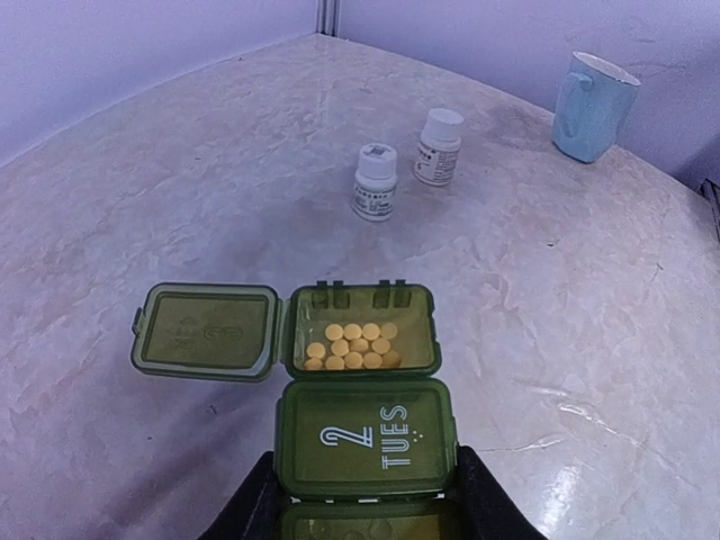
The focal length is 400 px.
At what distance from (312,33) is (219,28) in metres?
0.23

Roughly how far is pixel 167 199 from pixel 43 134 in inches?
11.07

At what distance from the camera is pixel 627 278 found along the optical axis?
27.3 centimetres

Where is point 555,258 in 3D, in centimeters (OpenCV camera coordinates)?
(14.8, -1.0, 28.0)

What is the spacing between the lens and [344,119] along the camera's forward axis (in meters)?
0.39

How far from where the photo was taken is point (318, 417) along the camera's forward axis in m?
0.09

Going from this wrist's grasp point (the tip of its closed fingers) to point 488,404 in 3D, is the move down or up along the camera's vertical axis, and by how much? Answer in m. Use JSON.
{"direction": "down", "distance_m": 0.020}

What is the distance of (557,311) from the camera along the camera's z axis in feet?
0.80

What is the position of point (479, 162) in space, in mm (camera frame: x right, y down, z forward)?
(113, -103, 360)

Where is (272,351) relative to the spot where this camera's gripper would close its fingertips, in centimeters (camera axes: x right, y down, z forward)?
(-2.4, -2.9, 0.7)

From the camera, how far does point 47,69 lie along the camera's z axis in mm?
326

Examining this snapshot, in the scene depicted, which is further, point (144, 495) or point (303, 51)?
point (303, 51)

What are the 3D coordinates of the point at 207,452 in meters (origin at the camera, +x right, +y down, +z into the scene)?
(-0.073, 0.086, 0.166)

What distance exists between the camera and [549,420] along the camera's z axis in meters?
0.19

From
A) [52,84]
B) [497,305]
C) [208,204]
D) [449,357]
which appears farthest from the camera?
[52,84]

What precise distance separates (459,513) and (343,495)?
0.085 feet

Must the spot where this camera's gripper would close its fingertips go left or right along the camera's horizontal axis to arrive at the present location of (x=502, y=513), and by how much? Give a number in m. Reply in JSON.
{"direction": "right", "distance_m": 0.025}

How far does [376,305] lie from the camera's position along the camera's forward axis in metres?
0.11

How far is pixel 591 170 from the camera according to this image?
386 mm

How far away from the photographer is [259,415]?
7.18 inches

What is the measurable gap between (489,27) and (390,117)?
0.31 m

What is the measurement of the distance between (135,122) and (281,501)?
432 millimetres

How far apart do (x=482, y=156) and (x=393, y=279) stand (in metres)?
0.19

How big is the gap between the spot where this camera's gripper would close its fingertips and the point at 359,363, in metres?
0.03

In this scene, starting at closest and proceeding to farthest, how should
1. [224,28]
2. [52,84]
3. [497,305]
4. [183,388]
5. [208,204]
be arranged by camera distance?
1. [183,388]
2. [497,305]
3. [208,204]
4. [52,84]
5. [224,28]

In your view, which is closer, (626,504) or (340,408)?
(340,408)

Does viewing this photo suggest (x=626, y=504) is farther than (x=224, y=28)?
No
